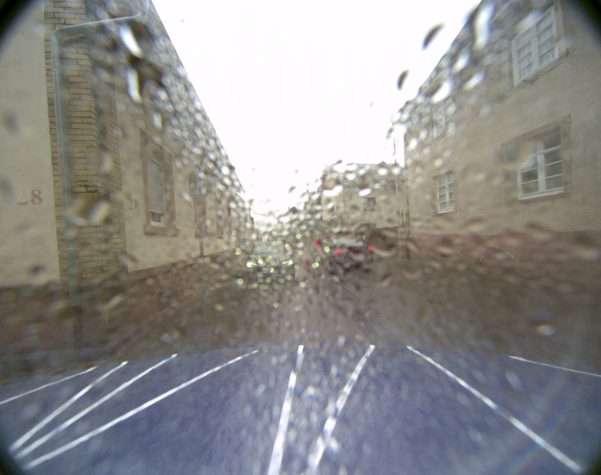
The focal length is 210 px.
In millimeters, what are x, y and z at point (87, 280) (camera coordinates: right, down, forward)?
(-2897, 542, 2848)

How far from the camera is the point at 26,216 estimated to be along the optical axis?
279 cm

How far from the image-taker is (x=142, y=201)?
412cm

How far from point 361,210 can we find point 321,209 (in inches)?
407

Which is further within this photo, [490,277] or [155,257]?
[490,277]

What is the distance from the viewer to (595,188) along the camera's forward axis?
4155 millimetres

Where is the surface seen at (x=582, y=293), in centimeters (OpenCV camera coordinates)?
(589, 113, 443)

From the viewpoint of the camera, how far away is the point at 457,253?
7398mm

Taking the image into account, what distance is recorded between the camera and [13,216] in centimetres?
276

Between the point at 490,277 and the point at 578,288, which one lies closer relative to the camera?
the point at 578,288

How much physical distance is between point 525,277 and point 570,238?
135cm

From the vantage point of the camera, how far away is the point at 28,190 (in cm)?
279

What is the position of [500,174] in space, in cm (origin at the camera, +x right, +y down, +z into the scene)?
(555, -183, 589)

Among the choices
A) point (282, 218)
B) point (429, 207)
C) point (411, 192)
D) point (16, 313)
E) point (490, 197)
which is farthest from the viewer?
point (282, 218)

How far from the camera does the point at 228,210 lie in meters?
13.3

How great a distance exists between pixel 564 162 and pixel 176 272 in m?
9.11

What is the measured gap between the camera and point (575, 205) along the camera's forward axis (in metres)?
4.44

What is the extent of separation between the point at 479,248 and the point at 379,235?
629 centimetres

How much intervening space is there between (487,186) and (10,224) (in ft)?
33.0

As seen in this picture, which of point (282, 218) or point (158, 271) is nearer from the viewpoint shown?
point (158, 271)

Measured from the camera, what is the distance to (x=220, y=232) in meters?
10.2

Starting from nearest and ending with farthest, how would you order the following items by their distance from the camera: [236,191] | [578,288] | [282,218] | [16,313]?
1. [16,313]
2. [578,288]
3. [236,191]
4. [282,218]

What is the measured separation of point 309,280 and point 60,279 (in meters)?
6.53
